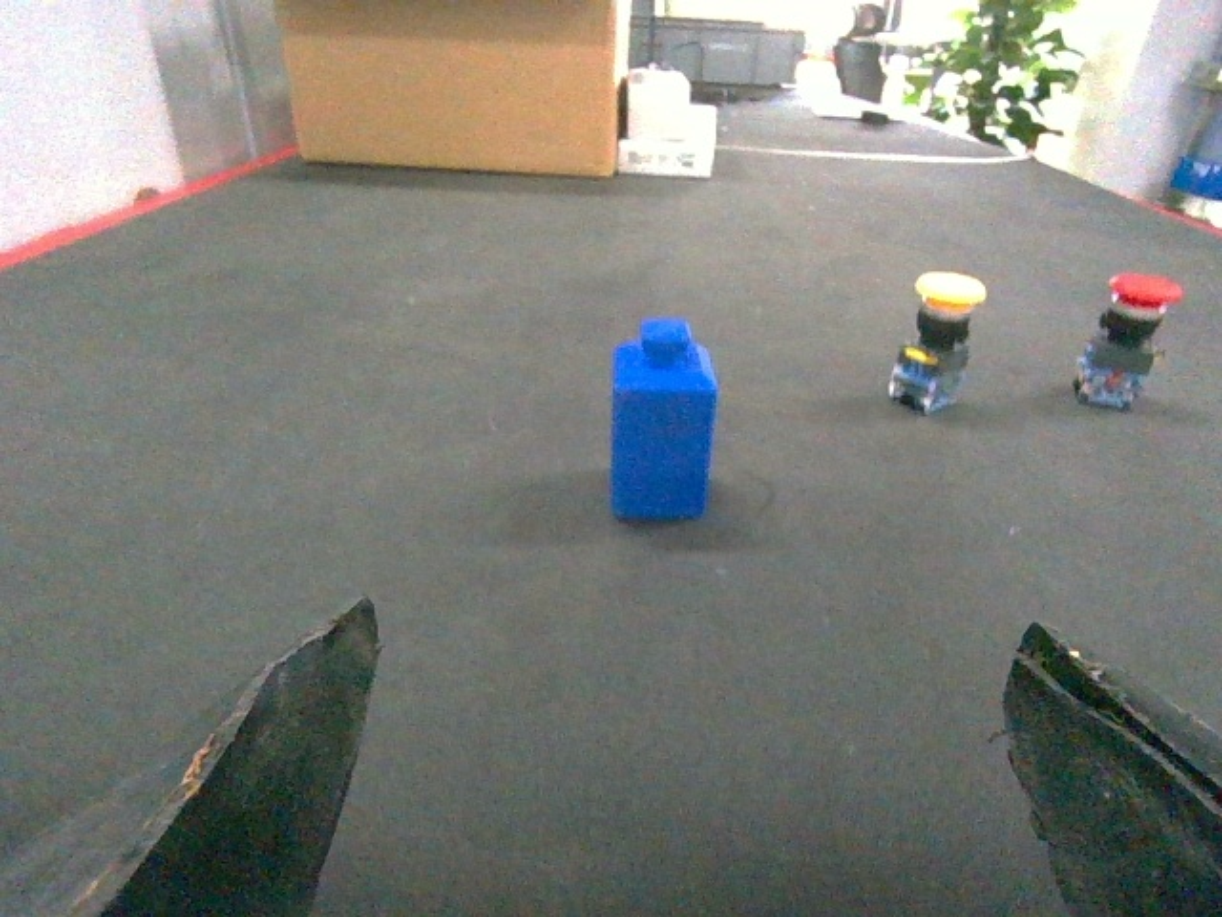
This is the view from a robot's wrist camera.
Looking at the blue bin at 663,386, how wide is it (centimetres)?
Approximately 4.5 centimetres.
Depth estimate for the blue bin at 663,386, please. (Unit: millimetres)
Approximately 341 millimetres.
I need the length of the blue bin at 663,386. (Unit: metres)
Approximately 0.095 metres.
